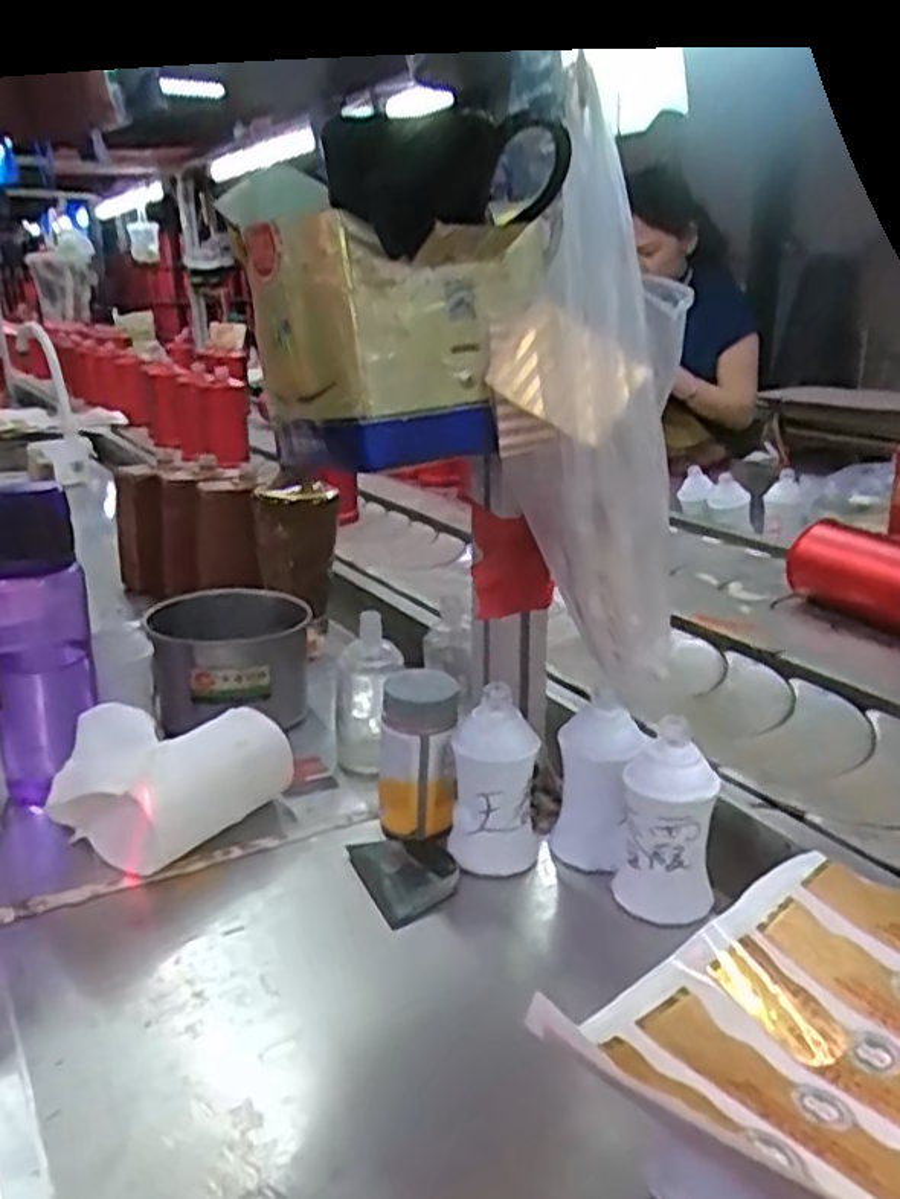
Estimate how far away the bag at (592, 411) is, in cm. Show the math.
Opposite edges: (580, 58), (625, 691)
Physical size ≈ 36.3 cm
Apparent size = √((625 - 580)² + (691 - 58)²) = 635 px
Focal length ≈ 930 px
Distance from the camera = focal length × physical size / apparent size = 930 × 36.3 / 635 = 53.2 cm
